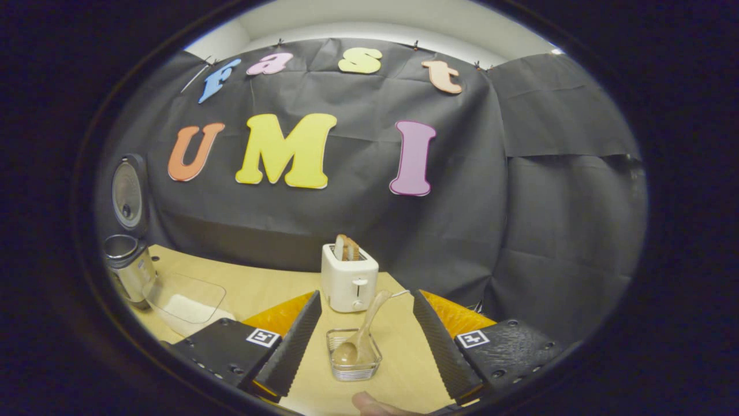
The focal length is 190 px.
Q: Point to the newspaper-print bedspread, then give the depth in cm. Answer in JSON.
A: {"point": null, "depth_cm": null}
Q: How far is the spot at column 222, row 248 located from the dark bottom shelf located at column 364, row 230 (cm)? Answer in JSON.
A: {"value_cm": null}
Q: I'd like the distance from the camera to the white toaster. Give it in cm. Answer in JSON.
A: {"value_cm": 41.5}
